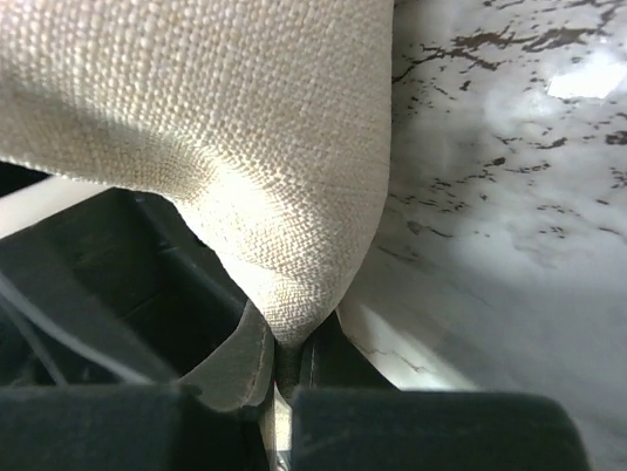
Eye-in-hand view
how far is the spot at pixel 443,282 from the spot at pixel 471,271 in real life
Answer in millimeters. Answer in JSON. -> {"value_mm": 12}
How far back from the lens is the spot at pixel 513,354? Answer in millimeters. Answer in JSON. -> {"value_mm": 98}
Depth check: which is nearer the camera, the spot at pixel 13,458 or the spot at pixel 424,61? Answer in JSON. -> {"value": "spot at pixel 13,458"}
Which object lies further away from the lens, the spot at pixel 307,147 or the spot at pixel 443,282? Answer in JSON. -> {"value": "spot at pixel 443,282"}
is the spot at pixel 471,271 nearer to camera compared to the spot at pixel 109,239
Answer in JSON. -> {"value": true}
